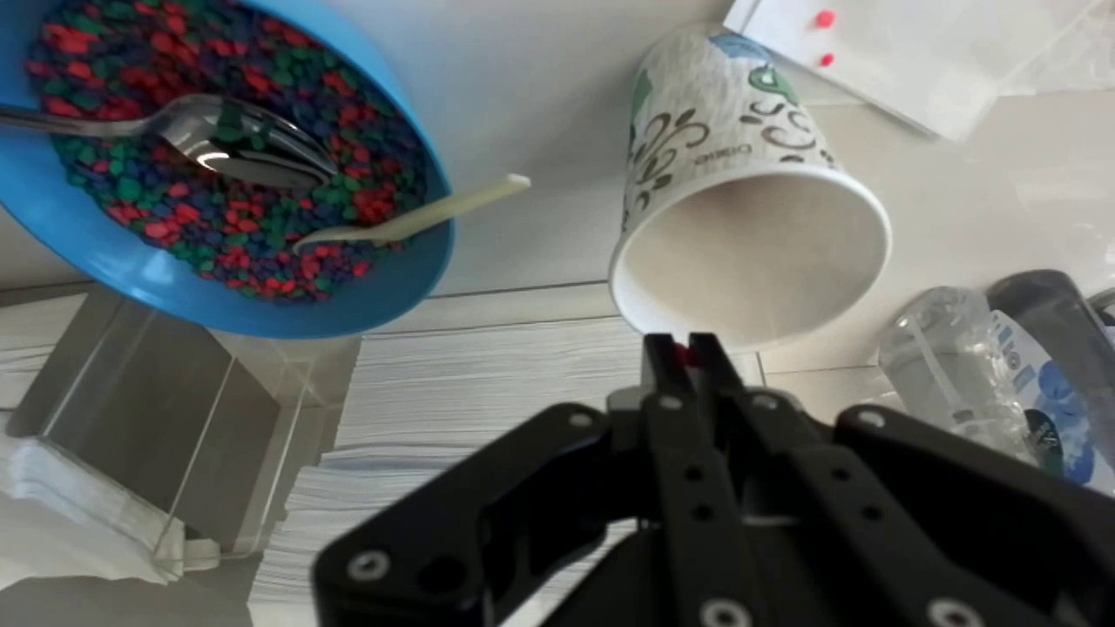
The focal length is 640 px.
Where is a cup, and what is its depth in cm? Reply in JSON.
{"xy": [733, 131], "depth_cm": 19.6}
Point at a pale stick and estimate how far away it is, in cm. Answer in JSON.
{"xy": [453, 208], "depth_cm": 23.3}
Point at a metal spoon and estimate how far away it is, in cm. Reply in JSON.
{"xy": [236, 144], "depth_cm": 25.6}
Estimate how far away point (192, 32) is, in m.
0.221
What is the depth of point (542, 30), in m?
0.261
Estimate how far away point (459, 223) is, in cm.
34.2
